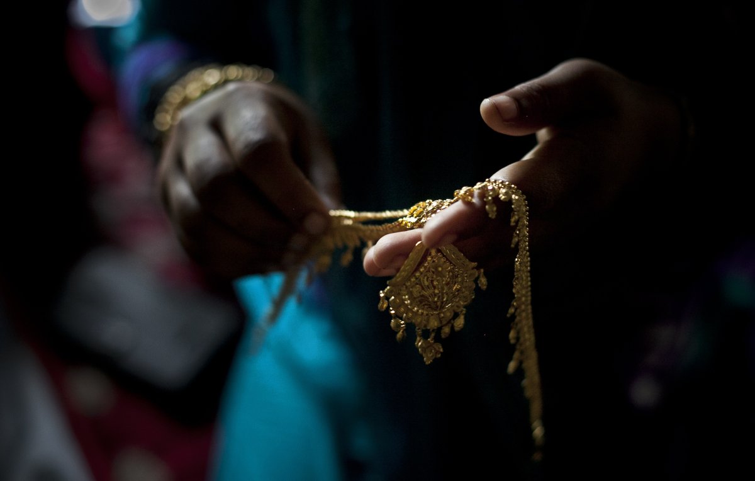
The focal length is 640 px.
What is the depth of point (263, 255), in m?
0.244
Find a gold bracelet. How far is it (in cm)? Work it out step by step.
Location: (202, 87)
Endpoints: (155, 112), (270, 69)
Size in pixels = sqrt((270 - 155)^2 + (112 - 69)^2) = 123 px
Real size: about 6.0 cm
Depth = focal length * real size / size in pixels = 640 * 6.0 / 123 = 31.2 cm
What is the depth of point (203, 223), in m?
0.239
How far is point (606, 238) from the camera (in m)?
0.275
